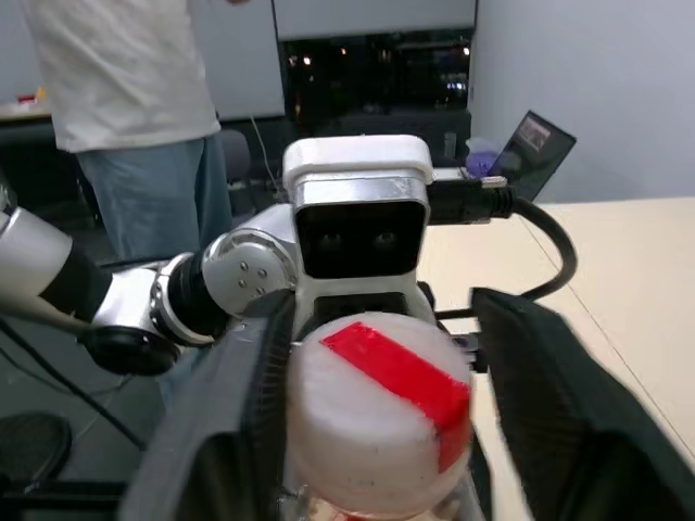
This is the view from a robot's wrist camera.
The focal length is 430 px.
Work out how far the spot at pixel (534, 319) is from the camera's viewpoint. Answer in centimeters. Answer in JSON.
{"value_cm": 8.1}

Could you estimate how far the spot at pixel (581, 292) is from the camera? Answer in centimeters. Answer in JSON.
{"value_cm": 47.9}

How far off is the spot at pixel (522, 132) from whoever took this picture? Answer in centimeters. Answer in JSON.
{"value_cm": 92.8}

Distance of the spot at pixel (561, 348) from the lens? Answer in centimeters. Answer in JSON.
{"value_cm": 7.3}

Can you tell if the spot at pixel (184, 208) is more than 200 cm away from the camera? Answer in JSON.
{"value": false}

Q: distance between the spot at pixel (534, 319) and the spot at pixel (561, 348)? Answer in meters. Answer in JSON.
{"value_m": 0.009}

